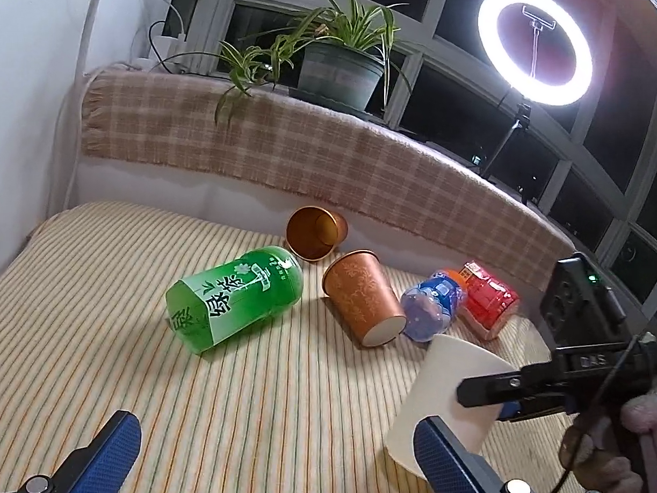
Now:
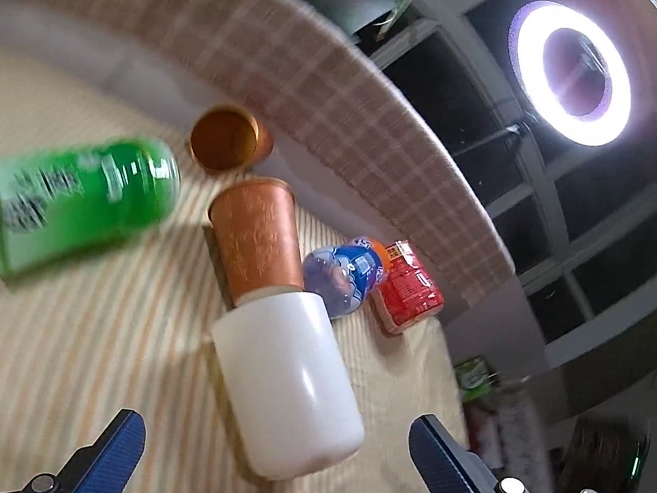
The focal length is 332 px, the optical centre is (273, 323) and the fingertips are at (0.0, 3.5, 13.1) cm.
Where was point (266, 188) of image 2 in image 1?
[357, 256]
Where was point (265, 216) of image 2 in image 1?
[363, 275]
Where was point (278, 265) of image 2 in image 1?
[384, 306]
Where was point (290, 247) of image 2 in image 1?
[388, 292]
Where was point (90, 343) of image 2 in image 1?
[274, 387]
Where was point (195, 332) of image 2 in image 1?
[341, 366]
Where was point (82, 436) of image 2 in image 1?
[282, 444]
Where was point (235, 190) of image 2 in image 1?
[336, 265]
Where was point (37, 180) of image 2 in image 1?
[216, 284]
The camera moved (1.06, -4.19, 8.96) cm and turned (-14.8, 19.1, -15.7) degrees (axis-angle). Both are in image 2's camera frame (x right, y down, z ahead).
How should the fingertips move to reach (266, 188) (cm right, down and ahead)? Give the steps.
Same point in image 1: (357, 256)
Lens distortion: too large to triangulate
Depth ~ 23.3 cm
Right of the camera ~ -0.5 cm
Down from the camera ~ -10.1 cm
From the fingertips = (right, down, depth) - fingertips = (-0.5, -10.1, 23.3) - (0.0, 3.5, 13.1) = (-0.5, -13.6, 10.2) cm
Between the fingers? no
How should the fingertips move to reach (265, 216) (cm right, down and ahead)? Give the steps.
Same point in image 1: (363, 275)
Lens distortion: too large to triangulate
Depth ~ 22.8 cm
Right of the camera ~ -0.6 cm
Down from the camera ~ -7.6 cm
From the fingertips = (right, down, depth) - fingertips = (-0.6, -7.6, 22.8) - (0.0, 3.5, 13.1) = (-0.6, -11.1, 9.7) cm
Between the fingers? no
